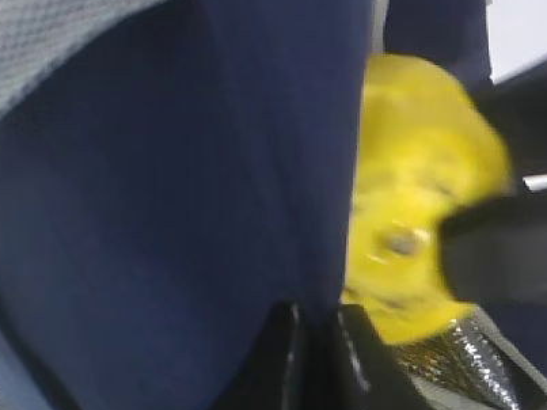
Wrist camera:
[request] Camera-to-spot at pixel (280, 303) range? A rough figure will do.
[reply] 0.12 metres.
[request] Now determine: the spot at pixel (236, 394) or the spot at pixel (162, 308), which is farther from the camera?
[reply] The spot at pixel (162, 308).
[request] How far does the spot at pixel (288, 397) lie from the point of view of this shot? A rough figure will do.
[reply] 0.09 metres.
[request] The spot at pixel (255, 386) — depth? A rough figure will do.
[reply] 0.09 metres.
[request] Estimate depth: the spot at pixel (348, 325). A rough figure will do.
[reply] 0.11 metres.
